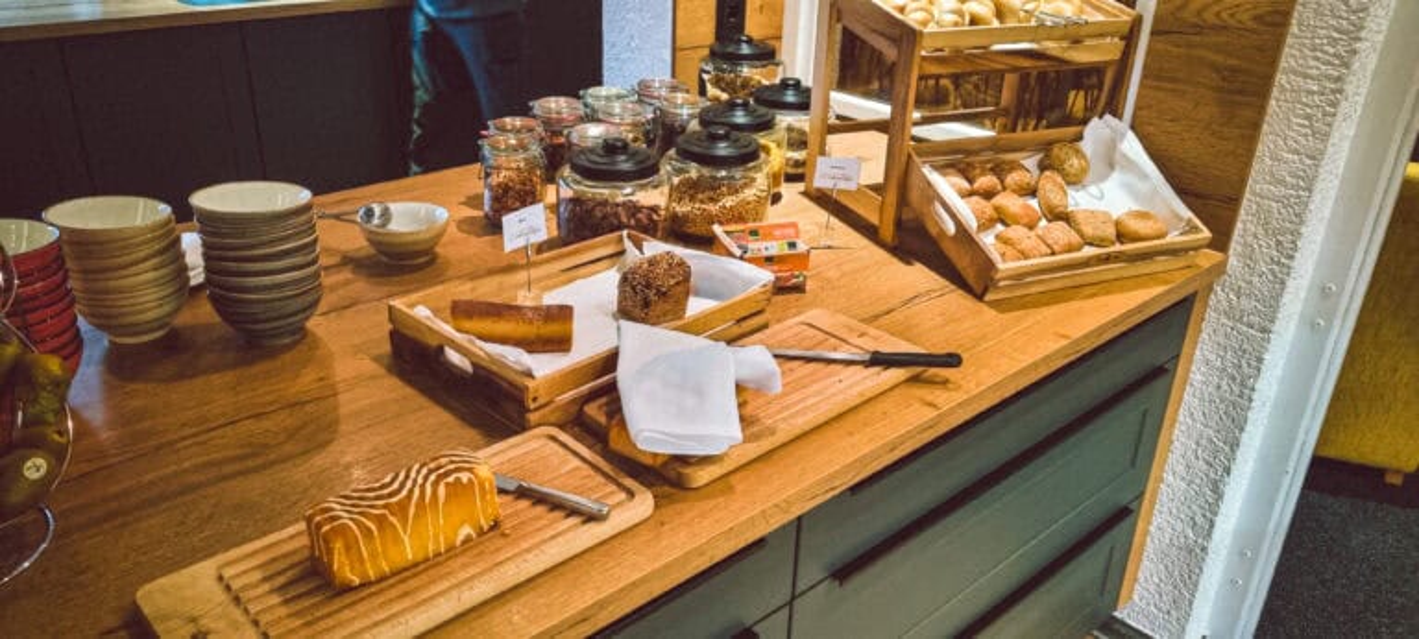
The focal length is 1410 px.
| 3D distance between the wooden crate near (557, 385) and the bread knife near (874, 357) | 0.41 m |
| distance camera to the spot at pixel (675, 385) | 1.60 m |
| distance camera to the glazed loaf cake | 1.39 m |
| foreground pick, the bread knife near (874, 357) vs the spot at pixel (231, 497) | The spot at pixel (231, 497) |
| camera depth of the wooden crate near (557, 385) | 1.65 m |
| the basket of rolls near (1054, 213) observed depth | 2.17 m |
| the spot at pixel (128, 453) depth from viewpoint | 1.58 m |
